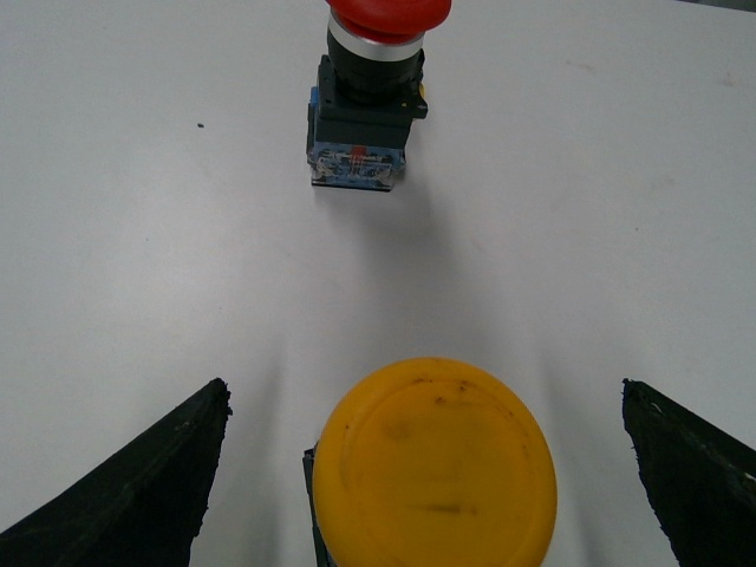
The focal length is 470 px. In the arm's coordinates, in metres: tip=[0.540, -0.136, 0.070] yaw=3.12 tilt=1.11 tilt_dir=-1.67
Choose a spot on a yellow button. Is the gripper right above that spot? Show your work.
Yellow button: pixel (436, 464)
Where the gripper would land: (416, 394)
Offset right in the picture: about -0.003 m
Offset up in the picture: about -0.021 m
Picture right, in the arm's axes = (cos(yaw), sin(yaw)) = (cos(3.12), sin(3.12)) = (-1.000, 0.022)
Picture up, in the arm's axes = (-sin(yaw), cos(yaw)) = (-0.022, -1.000)
Move = offset right * picture right + offset up * picture up = -0.003 * (-1.000, 0.022) + (-0.021) * (-0.022, -1.000) = (0.003, 0.021) m
Goal = tip + move = (0.540, -0.136) + (0.003, 0.021) = (0.543, -0.115) m
Length of the move = sqrt(0.003^2 + 0.021^2) = 0.021 m
Lined up (within 0.02 m)? 0.021 >= 0.02, so no
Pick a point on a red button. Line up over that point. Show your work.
Red button: pixel (369, 99)
Where the gripper would land: (416, 394)
Offset right in the picture: about -0.012 m
Offset up in the picture: about 0.094 m
Picture right, in the arm's axes = (cos(yaw), sin(yaw)) = (cos(3.12), sin(3.12)) = (-1.000, 0.022)
Picture up, in the arm's axes = (-sin(yaw), cos(yaw)) = (-0.022, -1.000)
Move = offset right * picture right + offset up * picture up = -0.012 * (-1.000, 0.022) + 0.094 * (-0.022, -1.000) = (0.010, -0.094) m
Goal = tip + move = (0.540, -0.136) + (0.010, -0.094) = (0.550, -0.230) m
Length of the move = sqrt(0.010^2 + (-0.094)^2) = 0.095 m
Lined up before the move (within 0.02 m)? 0.095 >= 0.02, so no
